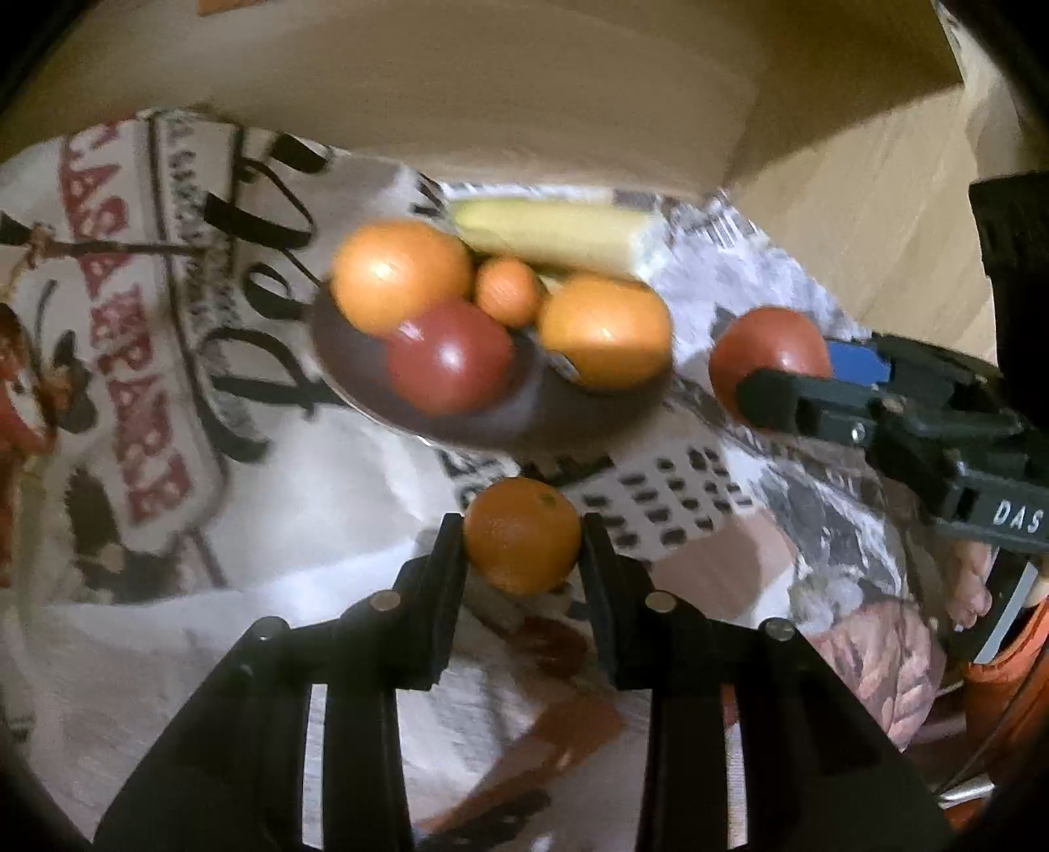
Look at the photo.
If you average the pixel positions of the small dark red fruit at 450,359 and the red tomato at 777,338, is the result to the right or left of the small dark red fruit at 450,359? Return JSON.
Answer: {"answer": "right"}
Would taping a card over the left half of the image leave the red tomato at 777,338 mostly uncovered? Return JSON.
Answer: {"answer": "yes"}
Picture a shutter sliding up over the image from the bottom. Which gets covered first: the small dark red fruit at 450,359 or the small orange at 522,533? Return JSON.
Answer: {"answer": "the small orange"}
